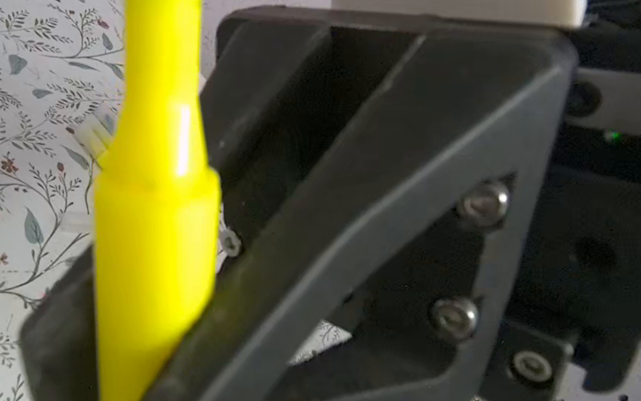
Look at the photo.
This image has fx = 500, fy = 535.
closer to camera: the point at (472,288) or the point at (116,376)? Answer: The point at (116,376)
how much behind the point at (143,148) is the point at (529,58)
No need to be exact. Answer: Approximately 3 centimeters
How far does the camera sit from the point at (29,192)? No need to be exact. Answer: Approximately 36 centimeters
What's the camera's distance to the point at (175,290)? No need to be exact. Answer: Approximately 6 centimeters
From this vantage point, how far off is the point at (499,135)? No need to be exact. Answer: Approximately 8 centimeters
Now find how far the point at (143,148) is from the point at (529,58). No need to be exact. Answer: Approximately 6 centimeters
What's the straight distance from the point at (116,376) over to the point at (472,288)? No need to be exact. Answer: Approximately 6 centimeters
